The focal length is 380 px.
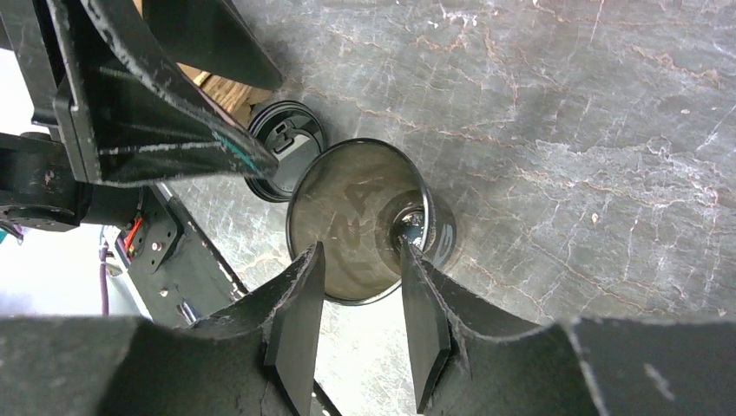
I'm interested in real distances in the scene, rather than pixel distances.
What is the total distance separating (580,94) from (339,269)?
18.7cm

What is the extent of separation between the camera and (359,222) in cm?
25.8

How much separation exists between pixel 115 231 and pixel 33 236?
0.836ft

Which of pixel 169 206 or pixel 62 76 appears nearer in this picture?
pixel 62 76

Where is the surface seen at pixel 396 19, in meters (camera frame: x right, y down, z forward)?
(0.025, -0.161, 0.316)

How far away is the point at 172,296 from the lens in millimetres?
405

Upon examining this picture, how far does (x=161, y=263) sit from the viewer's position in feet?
1.387

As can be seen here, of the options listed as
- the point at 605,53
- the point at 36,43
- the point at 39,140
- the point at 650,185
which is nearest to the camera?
the point at 36,43

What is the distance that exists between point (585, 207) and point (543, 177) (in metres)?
0.031

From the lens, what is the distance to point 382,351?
0.279m

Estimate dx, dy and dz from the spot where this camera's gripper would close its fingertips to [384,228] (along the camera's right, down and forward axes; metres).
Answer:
(0.015, -0.003, 0.126)

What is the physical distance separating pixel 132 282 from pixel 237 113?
25.8 centimetres

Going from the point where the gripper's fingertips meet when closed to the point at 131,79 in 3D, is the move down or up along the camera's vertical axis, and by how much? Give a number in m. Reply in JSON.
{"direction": "up", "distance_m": 0.065}

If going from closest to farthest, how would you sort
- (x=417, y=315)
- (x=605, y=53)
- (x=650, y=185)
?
1. (x=417, y=315)
2. (x=650, y=185)
3. (x=605, y=53)

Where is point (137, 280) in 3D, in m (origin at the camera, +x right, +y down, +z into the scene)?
(-0.272, 0.085, 0.444)

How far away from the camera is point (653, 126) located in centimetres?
21.5

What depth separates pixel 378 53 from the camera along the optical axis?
12.60 inches

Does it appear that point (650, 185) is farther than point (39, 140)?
No

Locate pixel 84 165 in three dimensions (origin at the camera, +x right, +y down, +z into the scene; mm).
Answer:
(-117, -18, 154)

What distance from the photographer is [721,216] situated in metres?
0.195

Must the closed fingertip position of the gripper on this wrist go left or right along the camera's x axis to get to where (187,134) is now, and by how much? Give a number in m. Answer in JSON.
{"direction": "left", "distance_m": 0.078}

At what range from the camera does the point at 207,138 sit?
0.169 metres

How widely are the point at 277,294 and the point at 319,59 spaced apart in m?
0.308

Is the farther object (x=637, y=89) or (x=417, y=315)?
(x=637, y=89)

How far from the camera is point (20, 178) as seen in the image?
0.336 meters

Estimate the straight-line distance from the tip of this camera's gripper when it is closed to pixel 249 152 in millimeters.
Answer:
78

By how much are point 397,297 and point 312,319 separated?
17.9 cm
